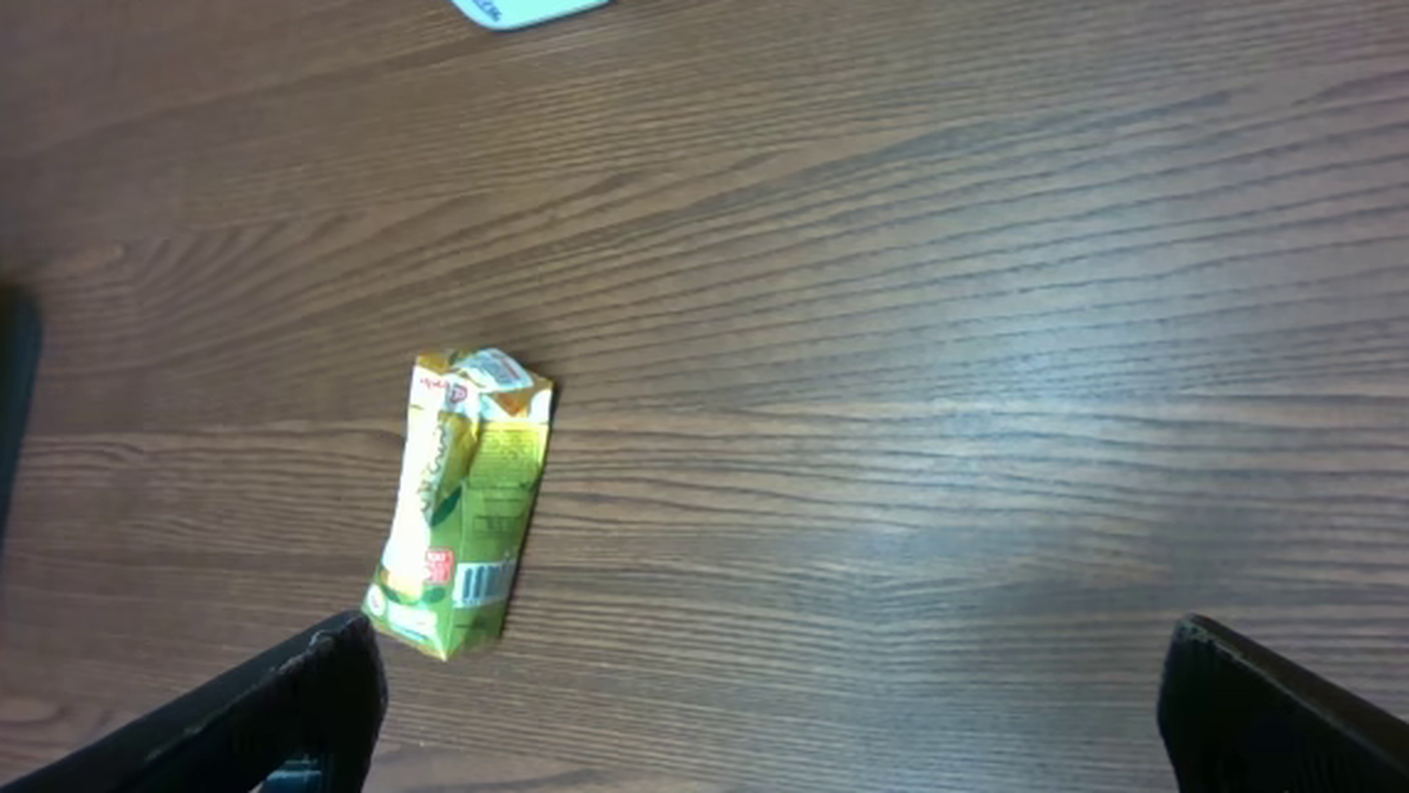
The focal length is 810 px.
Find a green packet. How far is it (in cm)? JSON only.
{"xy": [475, 401], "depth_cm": 36.4}
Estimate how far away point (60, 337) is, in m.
0.52
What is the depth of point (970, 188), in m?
0.34
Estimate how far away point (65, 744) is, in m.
0.47
